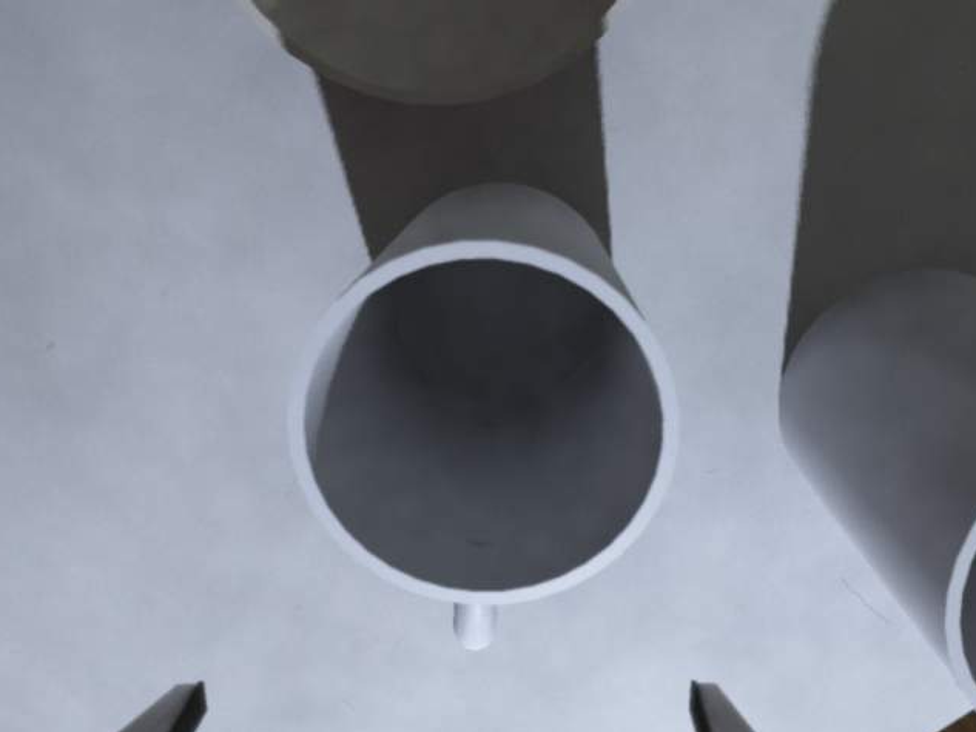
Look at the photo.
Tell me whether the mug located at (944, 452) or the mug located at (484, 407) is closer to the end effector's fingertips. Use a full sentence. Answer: Measured against the mug located at (944, 452) and the mug located at (484, 407), the gripper tips sit closer to the mug located at (944, 452).
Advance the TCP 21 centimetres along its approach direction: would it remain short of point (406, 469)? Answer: No.
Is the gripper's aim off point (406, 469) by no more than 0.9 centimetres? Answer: No.
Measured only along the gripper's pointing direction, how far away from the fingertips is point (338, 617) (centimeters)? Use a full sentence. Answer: Along the tool axis, point (338, 617) sits beyond the tool tip by 17.0 centimetres.
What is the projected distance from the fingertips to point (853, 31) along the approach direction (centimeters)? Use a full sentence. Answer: Along where the gripper points, the separation between its tips and point (853, 31) is 16.6 centimetres.
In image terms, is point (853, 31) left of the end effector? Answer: No.
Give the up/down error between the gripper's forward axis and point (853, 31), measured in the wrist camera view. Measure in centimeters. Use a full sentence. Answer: The TCP, moving up or down in the tool frame to center on point (853, 31), needs to go 9.8 centimetres up.
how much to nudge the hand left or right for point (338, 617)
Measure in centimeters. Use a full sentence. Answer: The side offset from the fingertips to point (338, 617) works out to 5.8 centimetres to the left.
